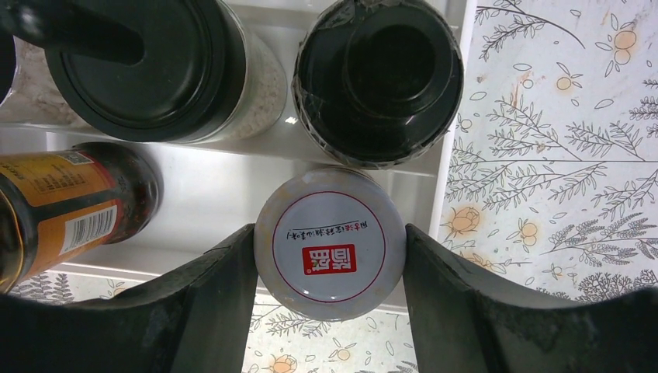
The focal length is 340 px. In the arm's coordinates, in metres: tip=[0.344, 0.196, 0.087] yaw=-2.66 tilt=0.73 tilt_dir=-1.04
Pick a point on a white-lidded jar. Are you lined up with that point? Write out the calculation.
White-lidded jar: at (330, 235)
Spot straight below the gripper: (330, 231)
Offset right in the picture ≈ 0.001 m
Offset up in the picture ≈ 0.005 m
Picture right, in the arm's axes = (cos(yaw), sin(yaw)) = (cos(-2.66), sin(-2.66)) = (-0.886, -0.463)
Picture up, in the arm's axes = (-sin(yaw), cos(yaw)) = (0.463, -0.886)
Move = offset right * picture right + offset up * picture up = 0.001 * (-0.886, -0.463) + 0.005 * (0.463, -0.886) = (0.001, -0.005) m
Goal = tip + move = (0.344, 0.196) + (0.001, -0.005) = (0.345, 0.191) m
Length of the move = sqrt(0.001^2 + (-0.005)^2) = 0.005 m
Lined up (within 0.02 m)? 0.005 < 0.02, so yes
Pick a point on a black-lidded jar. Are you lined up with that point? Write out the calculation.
Black-lidded jar: at (378, 79)
Spot straight below the gripper: (330, 231)
Offset right in the picture ≈ 0.016 m
Offset up in the picture ≈ 0.055 m
Picture right, in the arm's axes = (cos(yaw), sin(yaw)) = (cos(-2.66), sin(-2.66)) = (-0.886, -0.463)
Picture up, in the arm's axes = (-sin(yaw), cos(yaw)) = (0.463, -0.886)
Move = offset right * picture right + offset up * picture up = 0.016 * (-0.886, -0.463) + 0.055 * (0.463, -0.886) = (0.011, -0.056) m
Goal = tip + move = (0.344, 0.196) + (0.011, -0.056) = (0.355, 0.140) m
Length of the move = sqrt(0.011^2 + (-0.056)^2) = 0.057 m
Lined up (within 0.02 m)? 0.057 >= 0.02, so no
